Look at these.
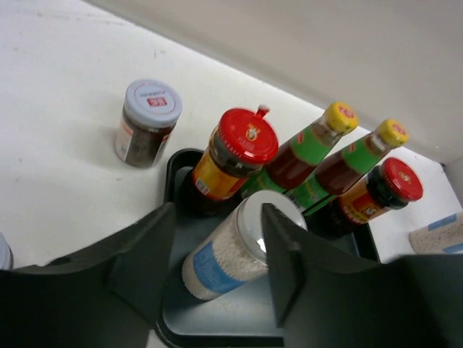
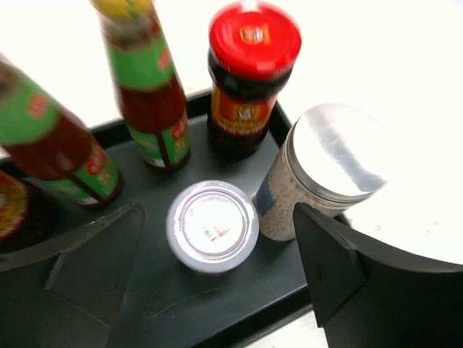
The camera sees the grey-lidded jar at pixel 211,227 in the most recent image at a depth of 0.185 meters.
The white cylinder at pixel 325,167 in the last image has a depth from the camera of 0.147 meters.
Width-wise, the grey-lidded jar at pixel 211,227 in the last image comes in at 0.061 meters.
